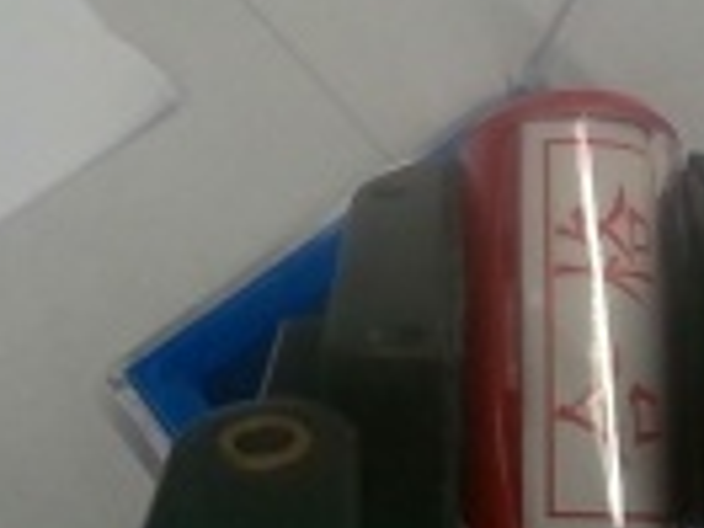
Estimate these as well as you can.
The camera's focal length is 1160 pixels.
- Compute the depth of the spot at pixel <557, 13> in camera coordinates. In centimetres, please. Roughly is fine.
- ~22 cm
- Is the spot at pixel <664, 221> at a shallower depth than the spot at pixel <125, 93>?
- Yes
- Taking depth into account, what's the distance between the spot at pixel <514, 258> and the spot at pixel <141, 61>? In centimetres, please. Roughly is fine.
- ~14 cm
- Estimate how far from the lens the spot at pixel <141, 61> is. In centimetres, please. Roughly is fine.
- ~22 cm
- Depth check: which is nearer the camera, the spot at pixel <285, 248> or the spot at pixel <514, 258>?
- The spot at pixel <514, 258>
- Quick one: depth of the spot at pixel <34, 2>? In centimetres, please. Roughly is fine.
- ~22 cm
